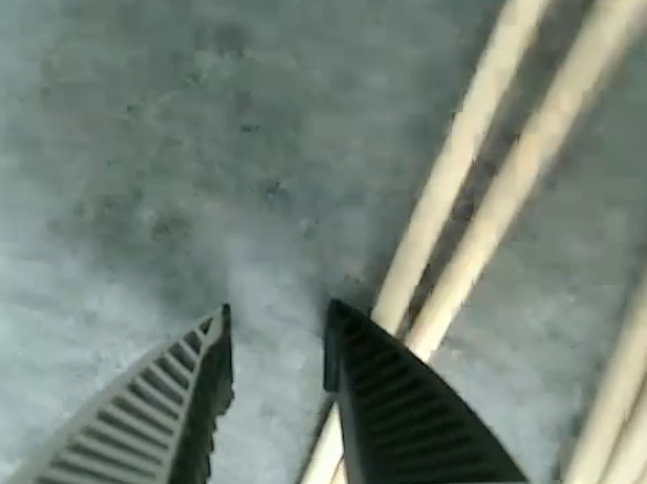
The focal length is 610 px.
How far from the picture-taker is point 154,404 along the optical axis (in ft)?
0.32

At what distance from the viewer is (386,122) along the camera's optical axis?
4.47 inches

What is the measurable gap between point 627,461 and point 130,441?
105 mm

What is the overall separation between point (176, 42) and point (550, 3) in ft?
0.21

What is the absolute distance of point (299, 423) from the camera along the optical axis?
137mm

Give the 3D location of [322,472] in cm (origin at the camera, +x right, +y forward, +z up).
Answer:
(0.0, 13.9, -5.2)

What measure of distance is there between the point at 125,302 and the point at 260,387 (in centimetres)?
3.5

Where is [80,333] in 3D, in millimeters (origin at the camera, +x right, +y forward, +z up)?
(-53, 132, -20)

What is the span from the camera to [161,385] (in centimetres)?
10.3

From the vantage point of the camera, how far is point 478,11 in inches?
4.19

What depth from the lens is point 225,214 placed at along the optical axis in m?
0.12

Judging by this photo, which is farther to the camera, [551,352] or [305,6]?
[551,352]

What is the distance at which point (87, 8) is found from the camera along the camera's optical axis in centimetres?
10.9

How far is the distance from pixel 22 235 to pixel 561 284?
0.11 metres

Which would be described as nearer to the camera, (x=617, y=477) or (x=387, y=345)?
(x=387, y=345)

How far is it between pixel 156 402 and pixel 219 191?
1.66 inches

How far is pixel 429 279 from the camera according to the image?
0.406ft

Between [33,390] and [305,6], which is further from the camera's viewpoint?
[33,390]

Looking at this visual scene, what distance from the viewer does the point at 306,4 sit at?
0.11m

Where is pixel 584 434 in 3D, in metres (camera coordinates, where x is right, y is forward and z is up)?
(0.056, 0.134, -0.041)

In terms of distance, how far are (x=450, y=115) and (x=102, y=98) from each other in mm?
65
